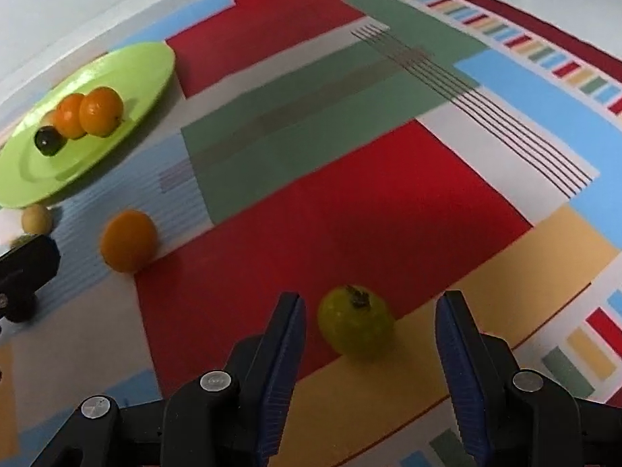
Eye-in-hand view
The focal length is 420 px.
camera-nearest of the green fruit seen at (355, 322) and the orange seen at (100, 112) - The green fruit
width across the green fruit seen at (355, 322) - 3 cm
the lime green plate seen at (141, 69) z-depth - 34 cm
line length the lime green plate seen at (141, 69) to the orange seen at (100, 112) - 9 cm
